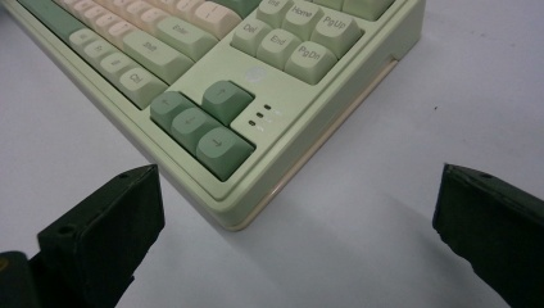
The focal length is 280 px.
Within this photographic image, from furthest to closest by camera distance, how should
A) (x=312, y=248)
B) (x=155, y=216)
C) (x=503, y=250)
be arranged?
1. (x=312, y=248)
2. (x=155, y=216)
3. (x=503, y=250)

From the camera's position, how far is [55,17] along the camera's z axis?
0.20 metres

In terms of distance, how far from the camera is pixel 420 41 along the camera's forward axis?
161 millimetres

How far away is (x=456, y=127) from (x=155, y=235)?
13.3 centimetres

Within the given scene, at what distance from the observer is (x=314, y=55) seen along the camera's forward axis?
0.12 m

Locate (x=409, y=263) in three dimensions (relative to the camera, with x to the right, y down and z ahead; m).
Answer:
(0.051, 0.040, 0.101)

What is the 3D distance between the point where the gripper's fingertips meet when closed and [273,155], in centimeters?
1.0

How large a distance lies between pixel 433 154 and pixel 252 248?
89 millimetres

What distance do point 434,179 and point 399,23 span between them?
76 mm

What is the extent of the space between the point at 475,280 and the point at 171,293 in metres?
0.11

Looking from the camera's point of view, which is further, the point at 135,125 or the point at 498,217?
the point at 135,125

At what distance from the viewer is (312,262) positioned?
108 mm

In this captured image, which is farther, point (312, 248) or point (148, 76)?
point (148, 76)

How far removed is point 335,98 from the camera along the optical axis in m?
0.12

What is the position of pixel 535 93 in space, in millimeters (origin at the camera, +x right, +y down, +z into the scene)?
(124, -28, 130)

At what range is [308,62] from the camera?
0.12m

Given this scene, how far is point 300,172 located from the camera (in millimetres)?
130

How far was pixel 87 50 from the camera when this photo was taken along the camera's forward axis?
0.17 m

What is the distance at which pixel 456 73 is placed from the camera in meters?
0.14

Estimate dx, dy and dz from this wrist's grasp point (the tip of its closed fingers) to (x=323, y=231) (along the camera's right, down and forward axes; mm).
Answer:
(13, 25, 1)

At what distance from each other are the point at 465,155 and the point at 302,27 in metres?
0.09

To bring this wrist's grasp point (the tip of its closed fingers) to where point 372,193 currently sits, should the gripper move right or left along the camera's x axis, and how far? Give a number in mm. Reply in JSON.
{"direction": "right", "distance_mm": 34}

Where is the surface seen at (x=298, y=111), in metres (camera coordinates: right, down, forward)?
(0.011, -0.018, 0.117)

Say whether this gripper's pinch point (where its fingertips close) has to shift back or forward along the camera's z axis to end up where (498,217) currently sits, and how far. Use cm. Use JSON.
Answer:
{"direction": "back", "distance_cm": 4.9}

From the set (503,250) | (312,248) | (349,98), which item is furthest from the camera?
(349,98)

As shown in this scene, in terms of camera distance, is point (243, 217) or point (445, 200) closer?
point (445, 200)

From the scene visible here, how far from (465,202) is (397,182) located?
0.05 metres
